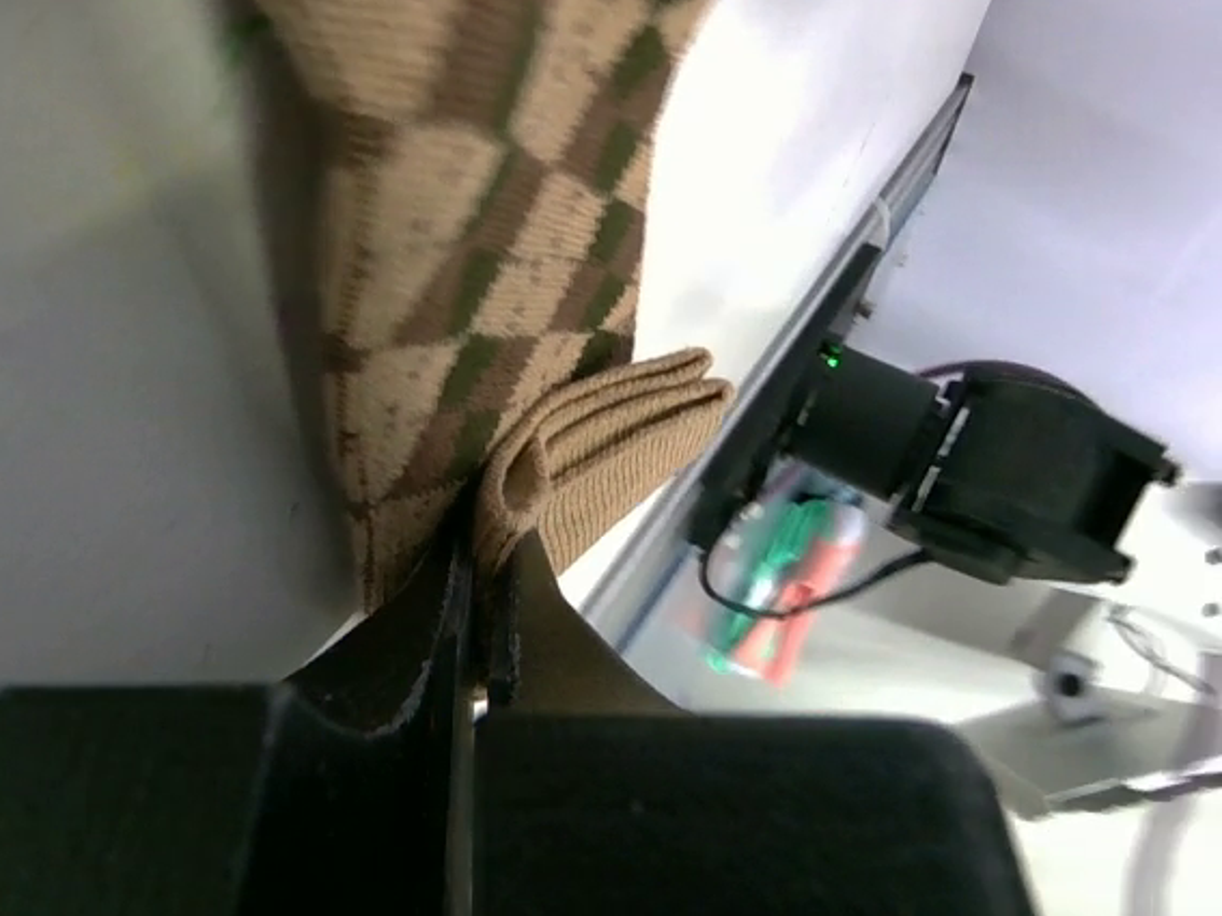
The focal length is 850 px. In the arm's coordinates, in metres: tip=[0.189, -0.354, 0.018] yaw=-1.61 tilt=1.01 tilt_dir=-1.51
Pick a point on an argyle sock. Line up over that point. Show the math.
Argyle sock: pixel (485, 61)
Where the gripper would land: (450, 515)
Error right in the image ≈ -0.003 m
Error up in the image ≈ 0.085 m
Image right, in the arm's axes = (cos(yaw), sin(yaw)) = (cos(-1.61), sin(-1.61)) = (-0.039, -0.999)
Image up, in the arm's axes = (-sin(yaw), cos(yaw)) = (0.999, -0.039)
Move = error right · image right + error up · image up = -0.003 · (-0.039, -0.999) + 0.085 · (0.999, -0.039) = (0.085, 0.000) m
Goal = tip + move = (0.189, -0.354) + (0.085, 0.000) = (0.274, -0.354) m
Distance to move = √(0.085² + 0.000²) = 0.085 m
Lined up before the move (within 0.02 m)? 0.085 ≥ 0.02, so no
